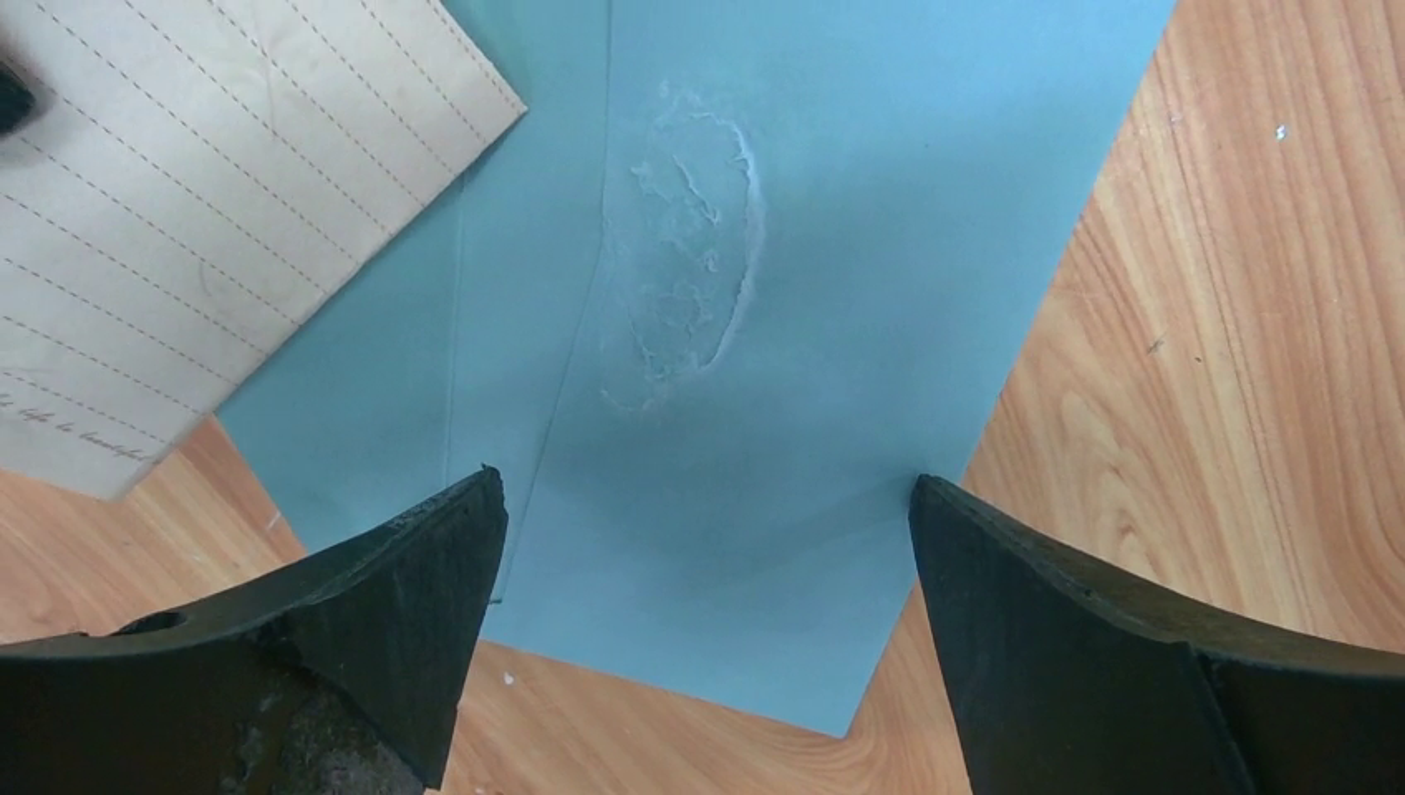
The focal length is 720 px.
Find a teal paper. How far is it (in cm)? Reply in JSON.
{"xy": [840, 158], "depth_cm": 12.5}
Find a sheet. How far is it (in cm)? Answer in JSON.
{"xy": [251, 131], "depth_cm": 11.1}
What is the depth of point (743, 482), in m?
0.155
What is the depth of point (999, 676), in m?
0.105
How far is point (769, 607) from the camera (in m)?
0.169
